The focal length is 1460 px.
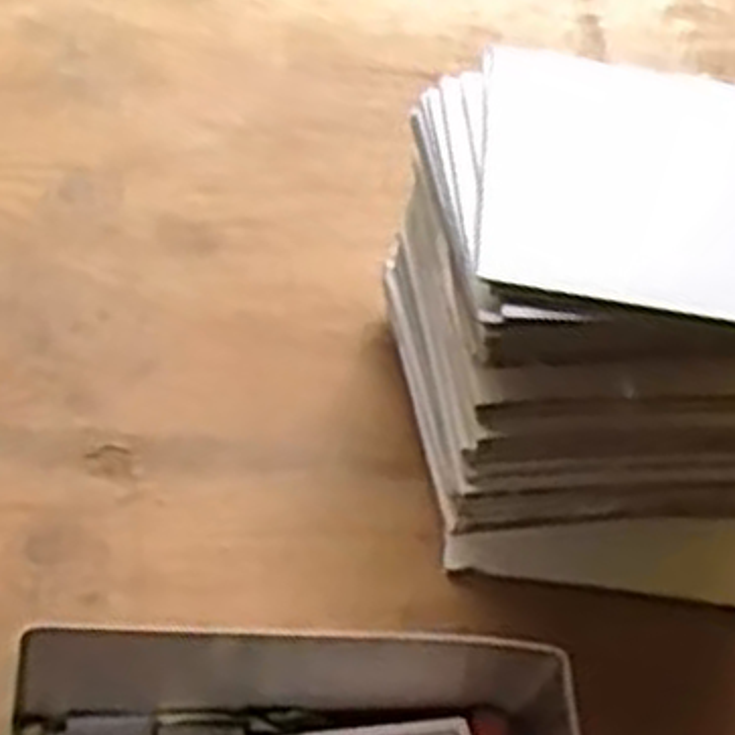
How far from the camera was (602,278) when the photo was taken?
24.68 inches

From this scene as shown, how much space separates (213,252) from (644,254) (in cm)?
25.4

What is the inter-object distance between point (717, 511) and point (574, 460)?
0.074m

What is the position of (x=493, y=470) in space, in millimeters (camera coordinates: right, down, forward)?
(54, 44, 649)

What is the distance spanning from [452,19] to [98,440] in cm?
40.9

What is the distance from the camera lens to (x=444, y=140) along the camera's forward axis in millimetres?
682

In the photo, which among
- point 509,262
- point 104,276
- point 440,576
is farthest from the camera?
point 104,276

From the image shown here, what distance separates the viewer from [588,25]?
3.167 ft

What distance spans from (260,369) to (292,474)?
6.5 cm

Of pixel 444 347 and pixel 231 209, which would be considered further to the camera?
pixel 231 209

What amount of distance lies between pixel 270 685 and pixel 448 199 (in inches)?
8.91

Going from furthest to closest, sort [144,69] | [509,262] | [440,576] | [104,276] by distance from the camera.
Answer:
[144,69] > [104,276] > [440,576] > [509,262]

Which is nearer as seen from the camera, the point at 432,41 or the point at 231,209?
the point at 231,209

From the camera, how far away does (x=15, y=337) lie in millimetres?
732

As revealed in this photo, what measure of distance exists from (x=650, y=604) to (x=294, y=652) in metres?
0.181

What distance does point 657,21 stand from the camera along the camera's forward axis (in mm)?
976

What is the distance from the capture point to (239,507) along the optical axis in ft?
2.273

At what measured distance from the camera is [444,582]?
689 millimetres

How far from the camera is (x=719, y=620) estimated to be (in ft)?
2.271

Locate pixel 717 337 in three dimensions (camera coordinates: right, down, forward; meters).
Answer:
(0.150, -0.014, 0.645)

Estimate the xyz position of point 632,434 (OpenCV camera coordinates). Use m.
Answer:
(0.116, 0.028, 0.658)

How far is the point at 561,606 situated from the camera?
0.685 meters

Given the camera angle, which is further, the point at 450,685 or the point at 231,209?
the point at 231,209
